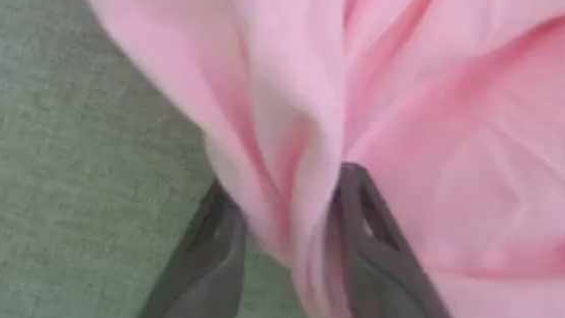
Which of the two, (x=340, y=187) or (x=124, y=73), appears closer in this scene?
(x=340, y=187)

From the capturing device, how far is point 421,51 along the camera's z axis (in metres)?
0.103

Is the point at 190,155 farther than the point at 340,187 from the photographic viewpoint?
Yes

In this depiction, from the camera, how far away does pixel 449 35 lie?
102 millimetres

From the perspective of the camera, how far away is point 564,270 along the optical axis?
10.0 centimetres

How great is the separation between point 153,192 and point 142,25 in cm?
4.0

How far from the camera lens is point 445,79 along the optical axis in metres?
0.107

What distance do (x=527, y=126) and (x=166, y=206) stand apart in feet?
0.262

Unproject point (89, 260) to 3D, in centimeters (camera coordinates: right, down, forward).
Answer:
(-4.3, 2.3, 11.0)

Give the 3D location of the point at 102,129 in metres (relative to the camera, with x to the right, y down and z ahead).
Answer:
(-0.041, -0.007, 0.112)

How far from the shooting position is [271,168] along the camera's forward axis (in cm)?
9.3

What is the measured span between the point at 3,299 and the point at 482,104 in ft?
0.369

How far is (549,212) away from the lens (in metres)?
0.098

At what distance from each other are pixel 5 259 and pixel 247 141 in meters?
0.062

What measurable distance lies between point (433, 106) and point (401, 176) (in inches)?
0.68

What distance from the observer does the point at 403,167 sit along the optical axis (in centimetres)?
10.4

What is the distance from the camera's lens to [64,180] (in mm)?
110

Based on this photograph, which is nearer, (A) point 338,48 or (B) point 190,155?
(A) point 338,48

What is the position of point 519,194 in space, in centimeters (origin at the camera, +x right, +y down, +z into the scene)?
(4.7, 0.7, 9.9)

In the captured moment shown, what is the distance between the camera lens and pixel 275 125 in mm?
90

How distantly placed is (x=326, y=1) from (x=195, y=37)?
2.5 centimetres
